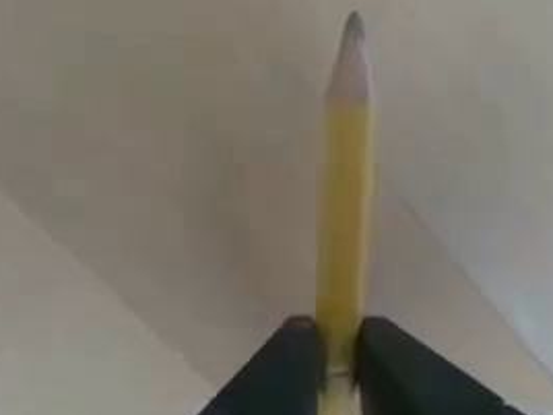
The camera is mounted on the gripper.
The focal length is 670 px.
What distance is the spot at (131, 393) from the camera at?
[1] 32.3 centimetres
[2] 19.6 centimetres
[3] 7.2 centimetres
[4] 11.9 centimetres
4

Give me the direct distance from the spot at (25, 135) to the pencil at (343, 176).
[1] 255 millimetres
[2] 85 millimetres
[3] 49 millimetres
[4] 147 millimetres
3

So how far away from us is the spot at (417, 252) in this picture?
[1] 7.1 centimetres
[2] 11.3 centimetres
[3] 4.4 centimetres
2

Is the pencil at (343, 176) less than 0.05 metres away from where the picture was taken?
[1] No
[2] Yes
1

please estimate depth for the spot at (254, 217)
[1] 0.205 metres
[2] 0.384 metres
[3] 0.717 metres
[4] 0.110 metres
4

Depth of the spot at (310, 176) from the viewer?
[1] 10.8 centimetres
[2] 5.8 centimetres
1

